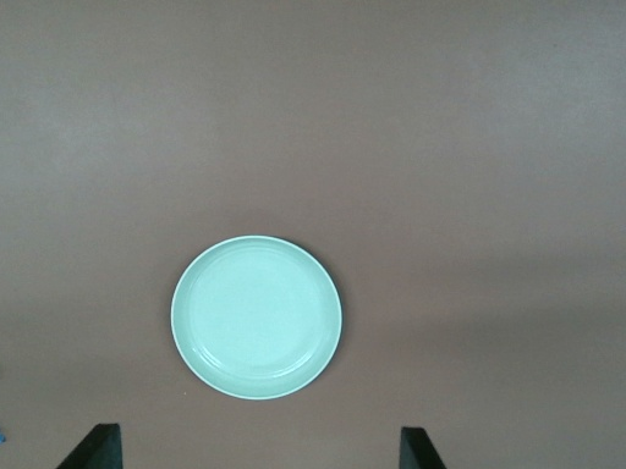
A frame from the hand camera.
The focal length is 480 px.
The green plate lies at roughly 0.571 m from the camera.
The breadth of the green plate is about 0.199 m.
